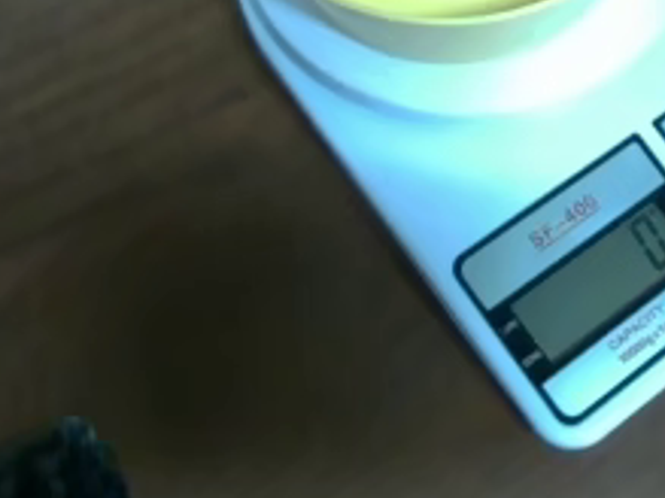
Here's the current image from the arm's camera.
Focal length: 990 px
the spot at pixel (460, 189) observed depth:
28.0 cm
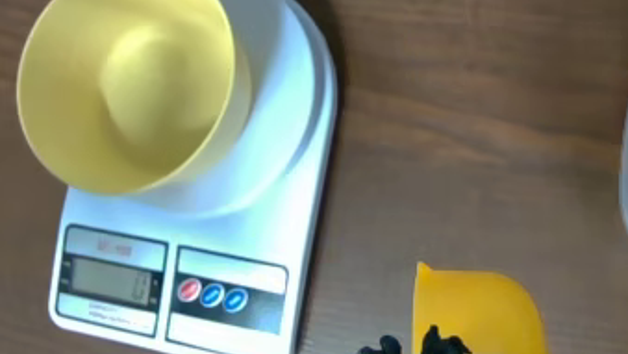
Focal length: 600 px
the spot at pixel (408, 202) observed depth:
33.8 cm
